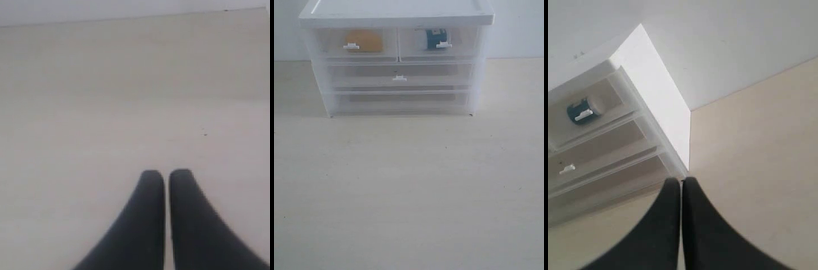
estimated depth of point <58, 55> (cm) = 61.3
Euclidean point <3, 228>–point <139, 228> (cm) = 30.9
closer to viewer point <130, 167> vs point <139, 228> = point <139, 228>
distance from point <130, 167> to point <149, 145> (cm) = 3.4
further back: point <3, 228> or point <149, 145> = point <149, 145>
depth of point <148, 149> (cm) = 42.6
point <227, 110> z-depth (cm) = 46.0
